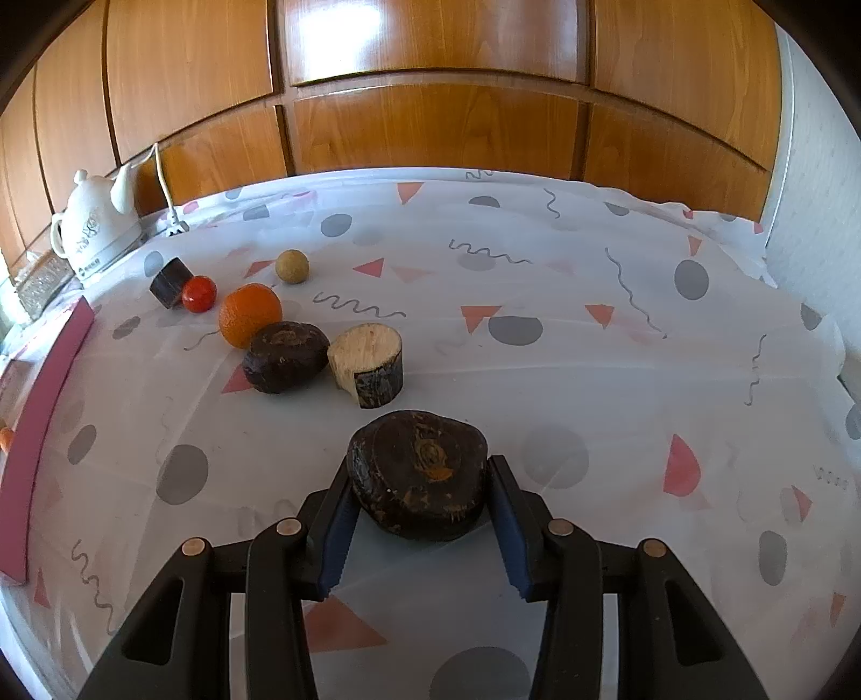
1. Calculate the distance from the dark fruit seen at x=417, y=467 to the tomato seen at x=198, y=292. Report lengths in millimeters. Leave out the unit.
207
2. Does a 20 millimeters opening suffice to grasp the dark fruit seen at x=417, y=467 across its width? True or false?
False.
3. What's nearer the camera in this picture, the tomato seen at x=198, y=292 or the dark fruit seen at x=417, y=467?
dark fruit
